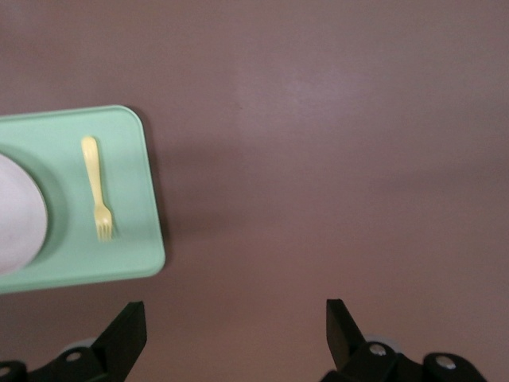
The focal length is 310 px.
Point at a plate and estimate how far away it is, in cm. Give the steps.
Location: (24, 215)
Opposite edges: (23, 170), (23, 267)
Apparent span = 267 - 170 = 97 px
Physical span ≈ 15.1 cm
Depth = focal length * physical span / apparent span = 310 * 15.1 / 97 = 48.3 cm
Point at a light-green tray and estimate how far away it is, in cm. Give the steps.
Location: (43, 141)
Opposite edges: (65, 110), (83, 282)
Apparent span = sqrt((83 - 65)^2 + (282 - 110)^2) = 173 px
Physical span ≈ 27.0 cm
Depth = focal length * physical span / apparent span = 310 * 27.0 / 173 = 48.4 cm
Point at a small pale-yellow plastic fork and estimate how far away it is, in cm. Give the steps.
Location: (103, 218)
Opposite edges: (88, 136), (107, 240)
Apparent span = sqrt((107 - 88)^2 + (240 - 136)^2) = 106 px
Physical span ≈ 16.2 cm
Depth = focal length * physical span / apparent span = 310 * 16.2 / 106 = 47.4 cm
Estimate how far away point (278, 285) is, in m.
0.52
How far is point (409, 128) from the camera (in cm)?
46.9
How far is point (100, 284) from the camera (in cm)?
50.2
